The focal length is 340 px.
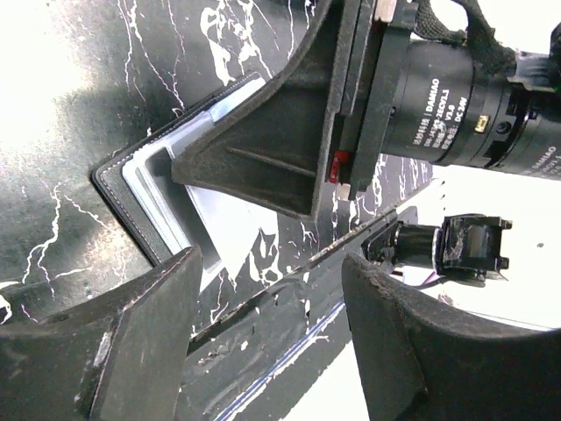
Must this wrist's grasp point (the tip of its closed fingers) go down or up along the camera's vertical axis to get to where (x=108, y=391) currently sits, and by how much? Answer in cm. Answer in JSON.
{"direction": "down", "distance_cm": 1.7}

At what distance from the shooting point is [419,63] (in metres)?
0.15

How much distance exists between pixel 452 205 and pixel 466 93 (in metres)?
0.64

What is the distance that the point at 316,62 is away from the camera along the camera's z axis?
134 millimetres

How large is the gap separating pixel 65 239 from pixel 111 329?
4.85 inches

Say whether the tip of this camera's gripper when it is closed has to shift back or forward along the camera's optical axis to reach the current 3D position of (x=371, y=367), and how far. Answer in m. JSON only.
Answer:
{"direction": "back", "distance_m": 0.048}

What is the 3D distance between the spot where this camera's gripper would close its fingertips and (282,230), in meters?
0.16

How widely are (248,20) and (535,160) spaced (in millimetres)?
214

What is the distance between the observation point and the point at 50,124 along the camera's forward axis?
0.16 metres

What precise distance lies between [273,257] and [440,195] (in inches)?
20.28

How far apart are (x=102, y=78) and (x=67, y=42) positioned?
0.02 m

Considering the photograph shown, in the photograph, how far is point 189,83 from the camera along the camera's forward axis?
0.22 m

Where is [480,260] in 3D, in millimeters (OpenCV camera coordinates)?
(240, 56, 395)

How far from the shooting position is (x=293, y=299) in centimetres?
32.6

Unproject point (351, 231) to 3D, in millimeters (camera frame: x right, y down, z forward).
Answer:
(91, 22, 407)

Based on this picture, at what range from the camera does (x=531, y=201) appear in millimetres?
621

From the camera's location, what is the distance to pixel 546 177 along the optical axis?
0.16 meters

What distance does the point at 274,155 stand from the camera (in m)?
0.16

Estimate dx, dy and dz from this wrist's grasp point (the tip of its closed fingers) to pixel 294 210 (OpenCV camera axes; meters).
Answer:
(0.011, -0.020, 0.014)

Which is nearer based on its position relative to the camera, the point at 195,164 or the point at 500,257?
the point at 195,164

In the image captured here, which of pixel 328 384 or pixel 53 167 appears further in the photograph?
pixel 328 384

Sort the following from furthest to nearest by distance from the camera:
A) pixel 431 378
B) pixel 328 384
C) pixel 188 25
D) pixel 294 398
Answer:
pixel 328 384
pixel 294 398
pixel 188 25
pixel 431 378

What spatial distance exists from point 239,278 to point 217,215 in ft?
0.20

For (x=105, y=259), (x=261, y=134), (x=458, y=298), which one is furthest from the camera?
(x=458, y=298)

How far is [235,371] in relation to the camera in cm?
27.0

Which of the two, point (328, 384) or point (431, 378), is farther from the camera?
point (328, 384)

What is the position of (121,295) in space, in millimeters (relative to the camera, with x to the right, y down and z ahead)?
(-41, 22, 91)
